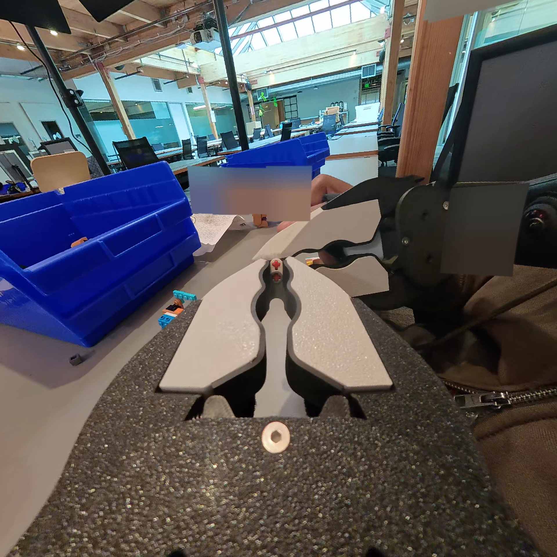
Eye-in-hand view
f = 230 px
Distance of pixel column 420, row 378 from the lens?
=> approximately 6.5 centimetres
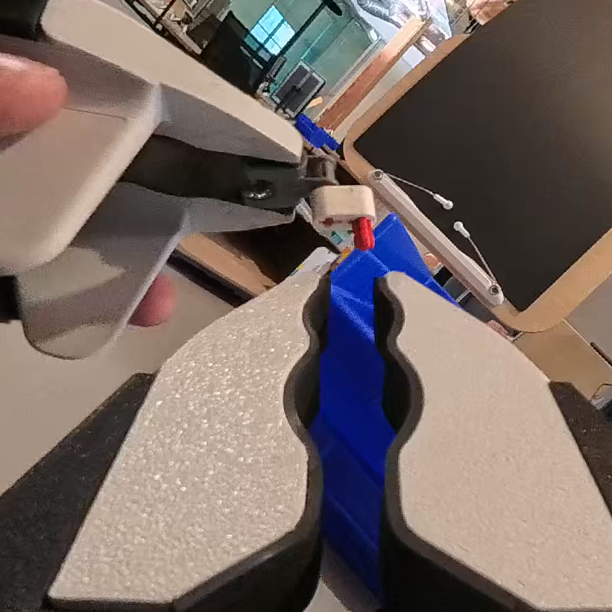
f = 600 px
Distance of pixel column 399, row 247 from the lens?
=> approximately 36.9 centimetres
